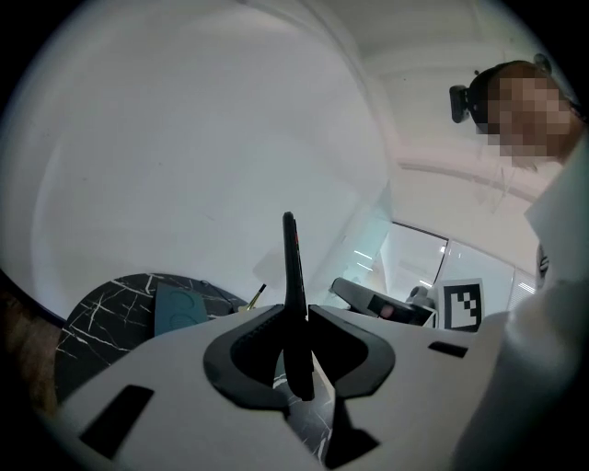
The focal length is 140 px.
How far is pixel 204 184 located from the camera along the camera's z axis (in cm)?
48.1

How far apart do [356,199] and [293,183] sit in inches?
28.15

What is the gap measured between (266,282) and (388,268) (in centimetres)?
375.7

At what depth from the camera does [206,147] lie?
1.430ft

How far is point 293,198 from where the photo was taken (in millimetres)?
764

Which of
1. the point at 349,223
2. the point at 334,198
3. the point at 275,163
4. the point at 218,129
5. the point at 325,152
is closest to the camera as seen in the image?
the point at 218,129

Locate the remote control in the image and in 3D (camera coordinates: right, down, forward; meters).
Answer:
[295,295], at (0.001, 0.047, 0.105)

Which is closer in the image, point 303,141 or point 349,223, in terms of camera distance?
point 303,141

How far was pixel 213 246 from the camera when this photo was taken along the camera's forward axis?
0.576m

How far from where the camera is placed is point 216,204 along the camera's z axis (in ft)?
1.755

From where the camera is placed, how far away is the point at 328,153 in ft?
2.656

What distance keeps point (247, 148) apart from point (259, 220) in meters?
0.343

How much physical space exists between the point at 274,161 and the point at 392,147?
2.231 m

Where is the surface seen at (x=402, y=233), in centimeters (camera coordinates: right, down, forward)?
(170.1, -5.0, 186.3)

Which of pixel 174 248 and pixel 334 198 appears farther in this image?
pixel 334 198

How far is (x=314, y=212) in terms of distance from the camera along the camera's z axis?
896 millimetres

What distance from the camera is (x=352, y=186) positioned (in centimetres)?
107.3

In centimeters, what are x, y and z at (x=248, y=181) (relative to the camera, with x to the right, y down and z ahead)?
(-21.1, -24.9, 58.6)
